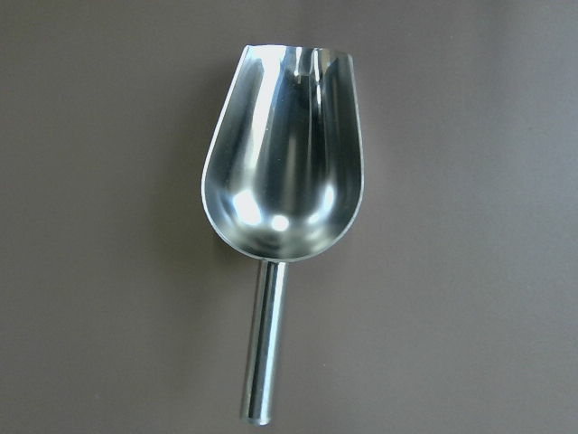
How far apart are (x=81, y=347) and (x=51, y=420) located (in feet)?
0.20

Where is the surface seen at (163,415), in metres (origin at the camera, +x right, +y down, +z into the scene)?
(-0.091, 0.144, 0.300)

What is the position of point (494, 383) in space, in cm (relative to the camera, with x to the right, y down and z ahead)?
(13.7, 11.3, 28.0)

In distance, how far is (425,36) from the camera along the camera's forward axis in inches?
10.92

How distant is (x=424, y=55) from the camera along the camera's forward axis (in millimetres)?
278

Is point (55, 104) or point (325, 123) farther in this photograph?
point (55, 104)

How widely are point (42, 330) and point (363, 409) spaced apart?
238mm

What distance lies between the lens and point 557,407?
0.911 feet

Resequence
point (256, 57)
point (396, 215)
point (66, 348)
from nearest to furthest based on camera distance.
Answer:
1. point (256, 57)
2. point (396, 215)
3. point (66, 348)

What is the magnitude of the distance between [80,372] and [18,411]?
0.06 meters

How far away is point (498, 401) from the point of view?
0.28 m

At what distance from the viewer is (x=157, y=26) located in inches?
11.48

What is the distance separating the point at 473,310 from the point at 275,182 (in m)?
0.16

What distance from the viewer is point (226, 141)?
0.26 m

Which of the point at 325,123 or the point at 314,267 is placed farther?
the point at 314,267

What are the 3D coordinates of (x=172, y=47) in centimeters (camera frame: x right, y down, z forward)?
(-8.2, -11.7, 29.1)

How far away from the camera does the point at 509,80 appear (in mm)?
274

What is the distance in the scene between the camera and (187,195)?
0.964ft

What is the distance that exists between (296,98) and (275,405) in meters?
0.21

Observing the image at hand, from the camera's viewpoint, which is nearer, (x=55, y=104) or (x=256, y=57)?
(x=256, y=57)

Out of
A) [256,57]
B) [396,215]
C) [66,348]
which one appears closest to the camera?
[256,57]

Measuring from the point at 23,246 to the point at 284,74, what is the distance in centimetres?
22.5

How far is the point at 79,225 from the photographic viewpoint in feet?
0.99
